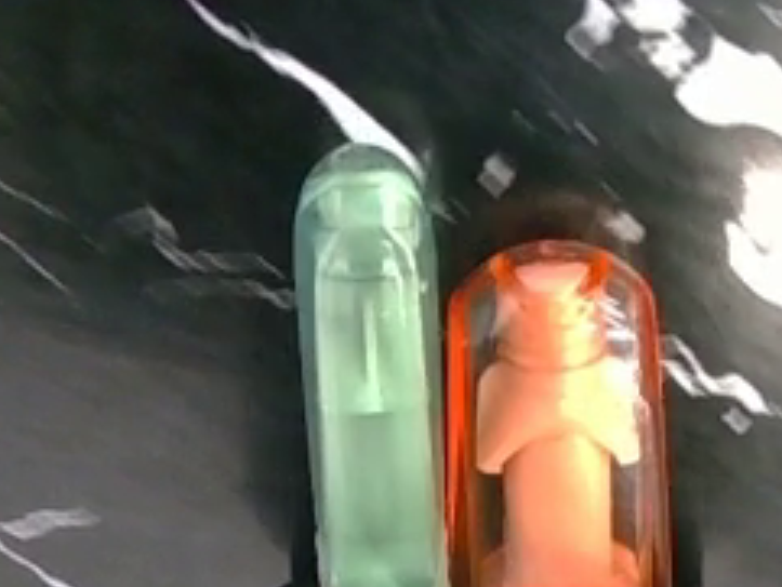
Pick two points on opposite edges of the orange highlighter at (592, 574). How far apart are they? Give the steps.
Actual size ≈ 2.3 cm
Edges: (453, 577), (670, 573)
Size in pixels = √((670 - 453)² + (577 - 573)²) = 217 px
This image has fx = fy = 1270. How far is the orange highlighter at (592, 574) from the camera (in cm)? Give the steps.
Distance from the camera = focal length × actual size / size in pixels = 1270 × 2.3 / 217 = 13.5 cm
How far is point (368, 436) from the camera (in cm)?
12.7
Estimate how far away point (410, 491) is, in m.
0.130
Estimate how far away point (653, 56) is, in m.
0.120
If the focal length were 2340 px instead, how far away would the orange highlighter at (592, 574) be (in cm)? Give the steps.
Distance from the camera = focal length × actual size / size in pixels = 2340 × 2.3 / 217 = 24.8 cm
